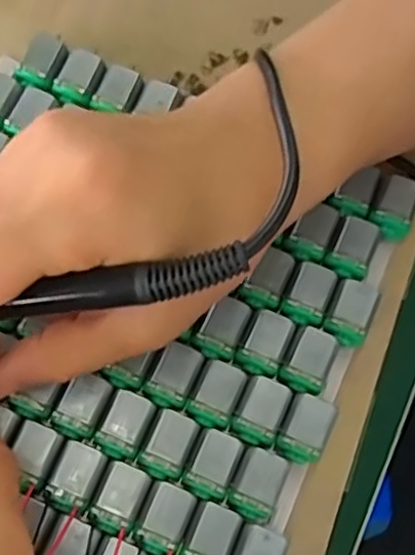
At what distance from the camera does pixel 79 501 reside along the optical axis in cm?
24.3

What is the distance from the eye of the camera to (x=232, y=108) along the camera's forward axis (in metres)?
0.236

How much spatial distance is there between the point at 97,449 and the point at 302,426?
0.273ft

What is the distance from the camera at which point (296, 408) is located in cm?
26.6

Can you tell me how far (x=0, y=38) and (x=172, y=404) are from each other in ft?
0.662

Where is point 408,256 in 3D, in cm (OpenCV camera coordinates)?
(9.1, -0.8, 30.7)

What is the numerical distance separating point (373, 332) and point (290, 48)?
0.123 metres

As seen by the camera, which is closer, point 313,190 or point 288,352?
point 313,190

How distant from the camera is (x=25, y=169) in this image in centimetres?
19.1

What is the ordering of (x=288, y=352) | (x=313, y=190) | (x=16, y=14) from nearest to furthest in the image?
(x=313, y=190)
(x=288, y=352)
(x=16, y=14)

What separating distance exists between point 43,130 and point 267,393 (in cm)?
13.5

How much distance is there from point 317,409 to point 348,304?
48 mm

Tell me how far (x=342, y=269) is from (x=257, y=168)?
8.6 cm

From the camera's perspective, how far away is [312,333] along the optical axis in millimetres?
276

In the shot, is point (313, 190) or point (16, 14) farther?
point (16, 14)

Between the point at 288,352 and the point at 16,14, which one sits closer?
the point at 288,352

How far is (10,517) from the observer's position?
18.6 cm

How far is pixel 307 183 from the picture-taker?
24.1 cm

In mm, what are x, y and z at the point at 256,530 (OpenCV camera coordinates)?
(19, 99, 247)

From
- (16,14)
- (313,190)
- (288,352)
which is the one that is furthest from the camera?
(16,14)

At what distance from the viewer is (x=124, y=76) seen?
311 millimetres

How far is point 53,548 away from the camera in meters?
0.238

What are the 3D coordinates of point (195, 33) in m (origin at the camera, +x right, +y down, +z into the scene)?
(-0.007, -0.120, 0.343)
